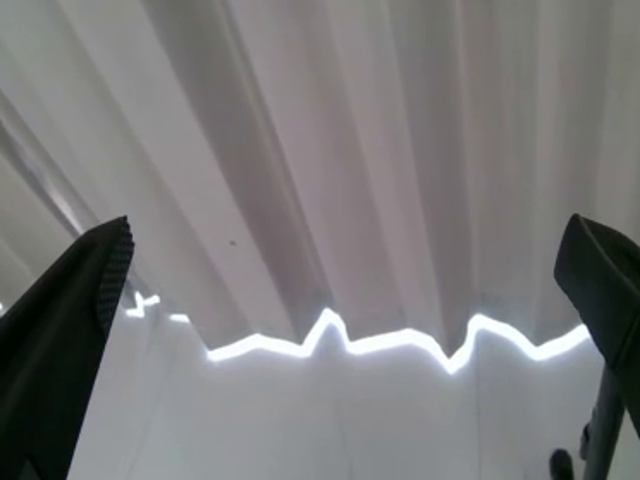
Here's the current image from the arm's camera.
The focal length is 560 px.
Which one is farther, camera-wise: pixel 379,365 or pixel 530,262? Pixel 379,365
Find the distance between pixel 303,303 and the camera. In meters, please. Roughly 1.267 m
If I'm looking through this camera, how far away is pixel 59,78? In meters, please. Roughly 0.903 m
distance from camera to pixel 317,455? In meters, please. Roughly 1.142 m
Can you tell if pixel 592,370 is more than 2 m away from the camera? No
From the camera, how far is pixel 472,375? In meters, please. Roughly 1.177 m
